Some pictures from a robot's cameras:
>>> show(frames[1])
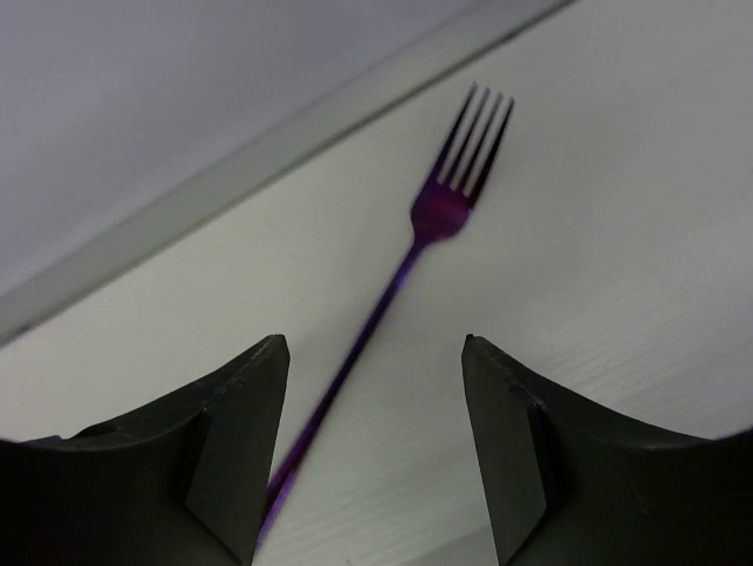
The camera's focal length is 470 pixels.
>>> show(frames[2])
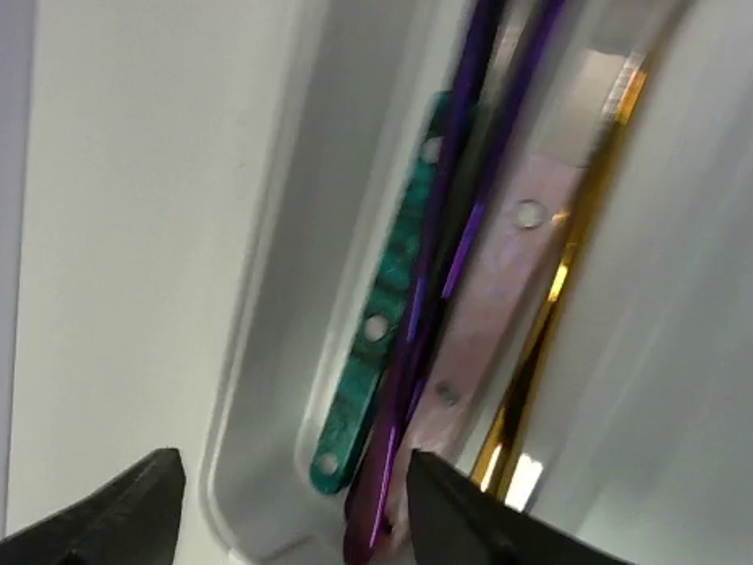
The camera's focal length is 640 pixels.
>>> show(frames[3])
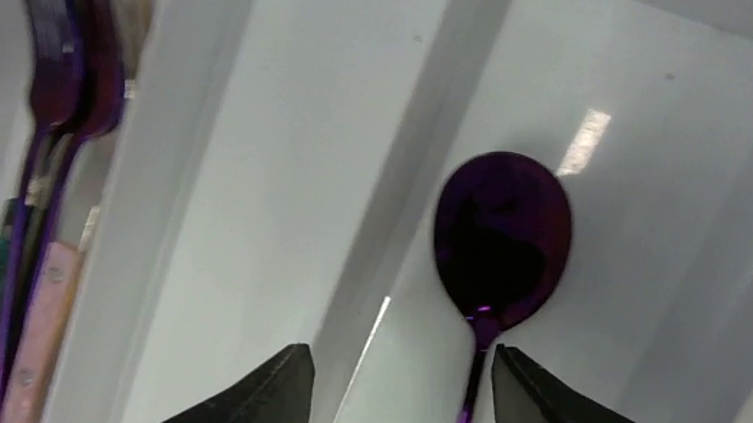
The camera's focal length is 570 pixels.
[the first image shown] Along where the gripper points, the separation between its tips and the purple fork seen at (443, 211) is 62 millimetres.
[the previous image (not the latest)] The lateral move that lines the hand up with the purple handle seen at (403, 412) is 29 millimetres to the right.
